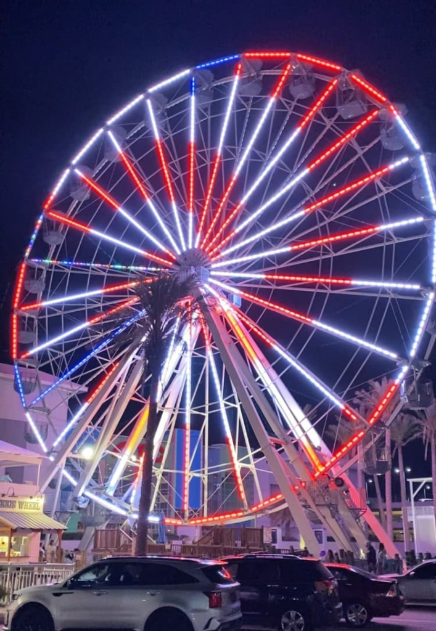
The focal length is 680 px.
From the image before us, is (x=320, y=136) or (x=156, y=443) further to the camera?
(x=156, y=443)

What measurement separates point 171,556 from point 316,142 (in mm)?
16500

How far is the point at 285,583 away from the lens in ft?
38.9

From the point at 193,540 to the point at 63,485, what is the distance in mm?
13472

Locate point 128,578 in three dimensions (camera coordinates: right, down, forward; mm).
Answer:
(-1380, 4059, 10422)

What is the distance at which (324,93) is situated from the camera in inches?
894

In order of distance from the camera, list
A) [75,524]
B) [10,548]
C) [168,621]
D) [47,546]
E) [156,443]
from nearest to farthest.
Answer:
[168,621], [10,548], [47,546], [156,443], [75,524]

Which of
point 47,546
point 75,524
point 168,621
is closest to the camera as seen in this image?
point 168,621

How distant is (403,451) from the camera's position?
235ft

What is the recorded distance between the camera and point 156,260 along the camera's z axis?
2444 centimetres

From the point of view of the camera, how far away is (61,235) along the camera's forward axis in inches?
992

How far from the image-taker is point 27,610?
10750 millimetres

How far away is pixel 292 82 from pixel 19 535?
681 inches

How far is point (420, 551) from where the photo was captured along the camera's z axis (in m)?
47.7

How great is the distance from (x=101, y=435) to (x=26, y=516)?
598cm

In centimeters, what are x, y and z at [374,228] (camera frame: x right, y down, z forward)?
(495, -277, 2142)

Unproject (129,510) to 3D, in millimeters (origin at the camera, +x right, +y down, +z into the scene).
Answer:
(-3472, 7632, 26406)

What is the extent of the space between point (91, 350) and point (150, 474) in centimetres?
920

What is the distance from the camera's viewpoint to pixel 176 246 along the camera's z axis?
80.5 ft

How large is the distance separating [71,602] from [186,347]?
1504 centimetres

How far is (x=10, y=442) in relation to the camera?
124 feet

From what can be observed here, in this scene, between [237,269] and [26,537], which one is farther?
[237,269]

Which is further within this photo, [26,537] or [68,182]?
[68,182]
